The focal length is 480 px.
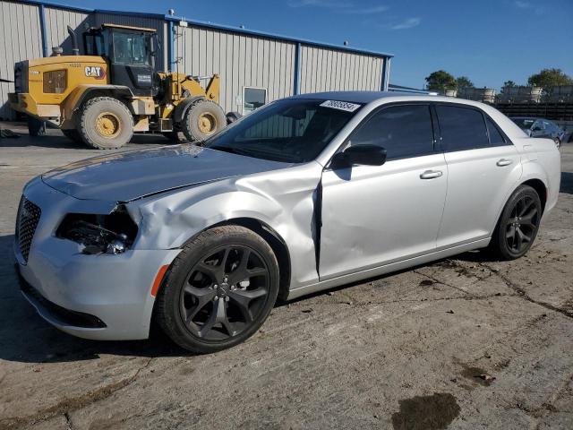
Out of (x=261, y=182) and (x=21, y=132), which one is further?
(x=21, y=132)

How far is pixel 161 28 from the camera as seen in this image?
1917cm

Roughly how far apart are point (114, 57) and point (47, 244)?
1235cm

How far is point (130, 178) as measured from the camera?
112 inches

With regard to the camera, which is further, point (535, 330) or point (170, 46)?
point (170, 46)

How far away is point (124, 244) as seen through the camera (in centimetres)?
250

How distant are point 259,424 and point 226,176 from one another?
140 cm

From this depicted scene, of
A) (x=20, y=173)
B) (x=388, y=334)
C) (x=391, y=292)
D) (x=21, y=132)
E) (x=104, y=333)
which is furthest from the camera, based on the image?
(x=21, y=132)

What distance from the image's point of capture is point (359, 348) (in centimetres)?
298

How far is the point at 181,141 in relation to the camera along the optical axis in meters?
17.2

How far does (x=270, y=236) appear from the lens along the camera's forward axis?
2.97 m

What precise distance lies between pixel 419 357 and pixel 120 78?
42.4 ft

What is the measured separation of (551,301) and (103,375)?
3.34 meters

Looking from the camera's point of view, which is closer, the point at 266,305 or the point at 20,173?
the point at 266,305

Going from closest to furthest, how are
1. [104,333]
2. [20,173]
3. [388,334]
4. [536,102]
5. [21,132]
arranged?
[104,333]
[388,334]
[20,173]
[21,132]
[536,102]

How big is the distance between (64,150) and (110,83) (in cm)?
250

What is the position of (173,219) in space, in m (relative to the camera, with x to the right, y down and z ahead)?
(-0.60, 0.02, 2.54)

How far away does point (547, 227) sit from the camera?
246 inches

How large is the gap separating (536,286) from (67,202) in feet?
12.3

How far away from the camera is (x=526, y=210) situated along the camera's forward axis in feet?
15.2

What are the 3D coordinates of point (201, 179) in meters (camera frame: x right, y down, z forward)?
(-0.50, -0.21, 2.83)

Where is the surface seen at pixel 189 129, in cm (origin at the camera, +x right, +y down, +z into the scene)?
(-291, -256, 1437)

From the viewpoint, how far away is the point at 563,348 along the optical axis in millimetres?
3055
